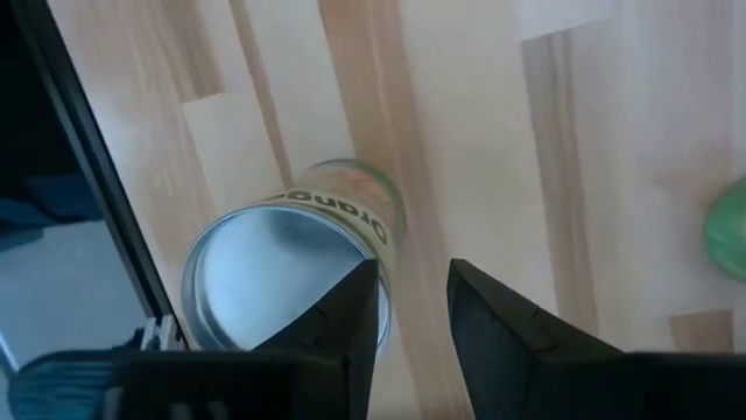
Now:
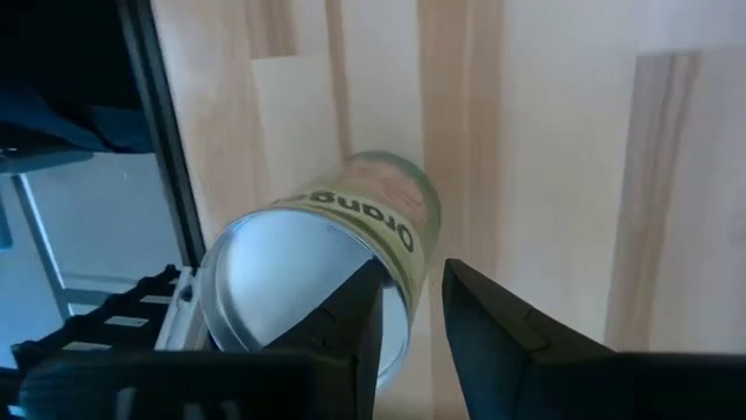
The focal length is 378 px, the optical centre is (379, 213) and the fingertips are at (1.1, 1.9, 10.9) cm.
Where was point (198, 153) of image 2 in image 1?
[144, 200]
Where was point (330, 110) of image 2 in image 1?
[264, 136]
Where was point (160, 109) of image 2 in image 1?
[98, 165]
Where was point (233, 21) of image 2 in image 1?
[157, 70]
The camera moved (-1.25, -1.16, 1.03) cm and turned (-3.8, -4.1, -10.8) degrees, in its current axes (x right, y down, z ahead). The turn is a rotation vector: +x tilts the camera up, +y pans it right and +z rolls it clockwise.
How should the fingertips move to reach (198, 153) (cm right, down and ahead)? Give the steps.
In image 1: (144, 200)
Lens distortion: small
Corrected for the turn = (144, 200) rotated by (3.8, 4.1, 10.8) degrees = (187, 136)
Disparity in y = 136 - 153 = -17 px
Pixels from centre = 136 - 213 = -77 px
Depth = (focal length * move down - pixels from centre * move ahead) / disparity = (378 * (-1.16) - (-77) * 1.03) / (-17) = (-438.48 - (-79.31)) / (-17) = -359.17 / (-17) = 21.1 cm
Right of the camera = (x - centre x) * depth / focal length = (198 - 379) * 21.1 / 378 = -10.1 cm
Down from the camera = (y - centre y) * depth / focal length = (153 - 213) * 21.1 / 378 = -3.3 cm
From the fingertips = (right, down, depth) - fingertips = (-10.1, -3.3, 21.1) - (1.1, 1.9, 10.9) = (-11.2, -5.2, 10.2) cm
Between the fingers? no
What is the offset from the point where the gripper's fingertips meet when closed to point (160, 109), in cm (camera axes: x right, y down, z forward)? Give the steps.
In image 1: (98, 165)
Lens distortion: small
Corrected for the turn = (98, 165) rotated by (3.8, 4.1, 10.8) degrees = (150, 94)
Disparity in y = 94 - 109 = -15 px
Pixels from centre = 94 - 213 = -119 px
Depth = (focal length * move down - pixels from centre * move ahead) / disparity = (378 * (-1.16) - (-119) * 1.03) / (-15) = (-438.48 - (-122.57)) / (-15) = -315.91 / (-15) = 21.1 cm
Right of the camera = (x - centre x) * depth / focal length = (160 - 379) * 21.1 / 378 = -12.2 cm
Down from the camera = (y - centre y) * depth / focal length = (109 - 213) * 21.1 / 378 = -5.8 cm
From the fingertips = (right, down, depth) - fingertips = (-12.2, -5.8, 21.1) - (1.1, 1.9, 10.9) = (-13.3, -7.7, 10.2) cm
Between the fingers? no
